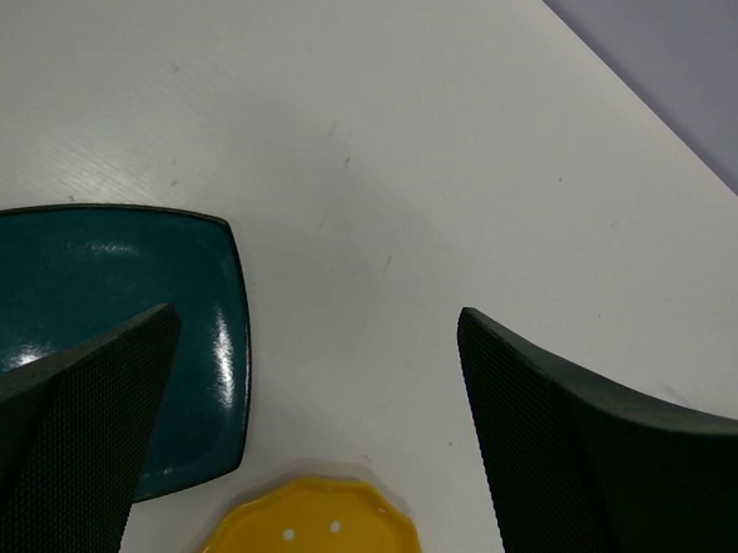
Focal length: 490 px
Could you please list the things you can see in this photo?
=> I can see a dark teal plate, a yellow dish with white dots, a white surface and two dark gripper fingers.
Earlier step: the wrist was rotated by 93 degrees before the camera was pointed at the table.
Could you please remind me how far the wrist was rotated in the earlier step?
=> 93 degrees
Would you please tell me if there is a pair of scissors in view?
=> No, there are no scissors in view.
The dark teal plate located at (74, 315) vs. the yellow-orange dotted plate located at (312, 522) — which is nearer the gripper?
=> dark teal plate
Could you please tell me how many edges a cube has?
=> A cube has twelve edges.
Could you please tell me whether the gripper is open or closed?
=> The gripper is open.
